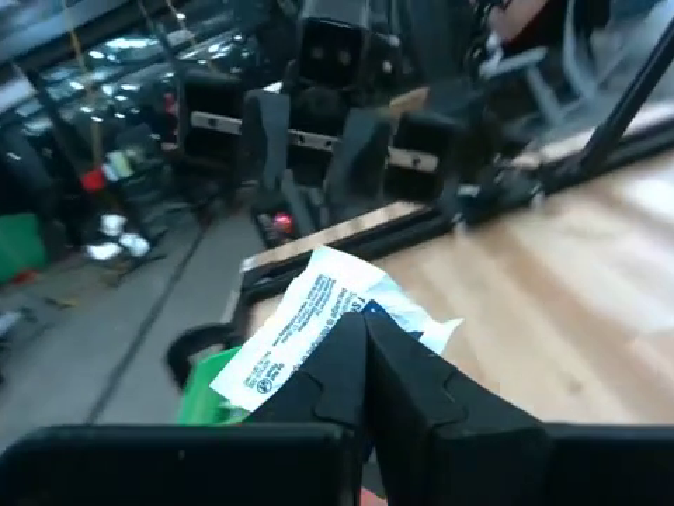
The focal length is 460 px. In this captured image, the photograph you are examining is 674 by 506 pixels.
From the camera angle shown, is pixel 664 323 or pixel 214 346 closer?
pixel 664 323

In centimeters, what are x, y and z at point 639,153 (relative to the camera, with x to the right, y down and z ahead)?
(39.4, -12.9, 60.2)

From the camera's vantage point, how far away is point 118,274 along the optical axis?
13.515 feet

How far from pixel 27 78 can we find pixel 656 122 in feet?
16.033

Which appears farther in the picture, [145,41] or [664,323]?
[145,41]

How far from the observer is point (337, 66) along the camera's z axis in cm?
29.5

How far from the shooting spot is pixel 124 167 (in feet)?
13.522

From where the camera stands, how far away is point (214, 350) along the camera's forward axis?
542 millimetres

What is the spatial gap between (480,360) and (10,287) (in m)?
4.969

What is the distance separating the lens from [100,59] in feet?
13.112

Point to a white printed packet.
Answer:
(298, 331)

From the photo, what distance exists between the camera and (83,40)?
3.950 metres

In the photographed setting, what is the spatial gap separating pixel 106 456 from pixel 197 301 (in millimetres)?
3145

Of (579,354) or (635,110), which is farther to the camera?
(635,110)

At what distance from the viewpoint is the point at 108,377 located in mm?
2520

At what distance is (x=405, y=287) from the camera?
54.8 cm

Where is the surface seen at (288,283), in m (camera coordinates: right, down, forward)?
(-0.071, 0.044, 0.657)

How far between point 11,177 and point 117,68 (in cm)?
148.9
